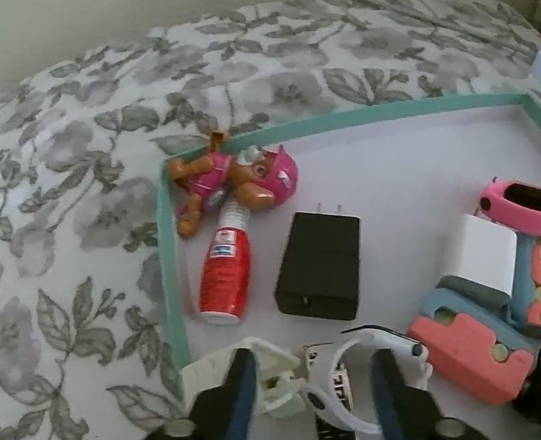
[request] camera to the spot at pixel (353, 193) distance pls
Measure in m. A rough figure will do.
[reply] 0.23 m
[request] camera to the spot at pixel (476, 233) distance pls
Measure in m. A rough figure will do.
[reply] 0.18 m
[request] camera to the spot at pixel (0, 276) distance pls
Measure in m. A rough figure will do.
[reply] 0.25 m
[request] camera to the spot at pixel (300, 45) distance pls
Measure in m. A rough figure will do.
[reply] 0.34 m
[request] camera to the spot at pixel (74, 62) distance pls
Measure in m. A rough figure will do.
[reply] 0.41 m
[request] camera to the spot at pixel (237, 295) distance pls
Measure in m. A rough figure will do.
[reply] 0.19 m
